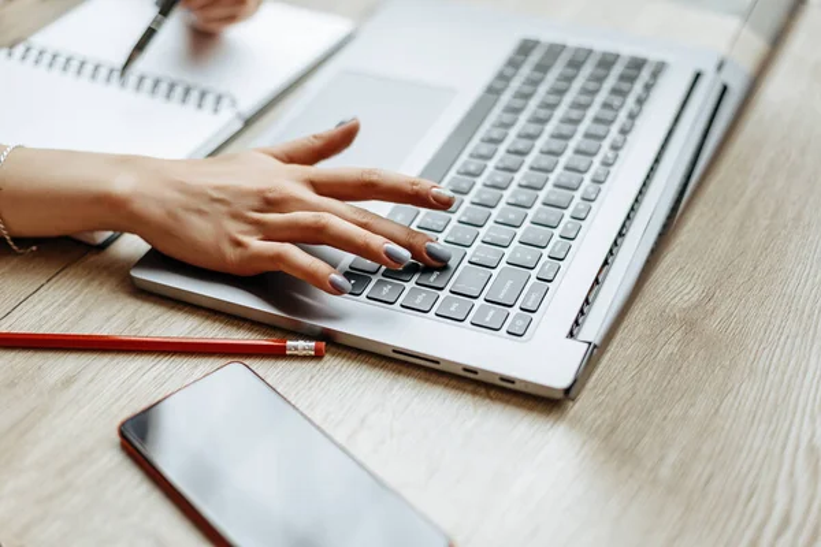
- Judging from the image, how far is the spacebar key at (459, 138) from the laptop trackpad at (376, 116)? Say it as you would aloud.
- six centimetres
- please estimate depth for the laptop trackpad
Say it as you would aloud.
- eighty centimetres
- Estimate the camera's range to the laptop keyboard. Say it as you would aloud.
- seventy-three centimetres
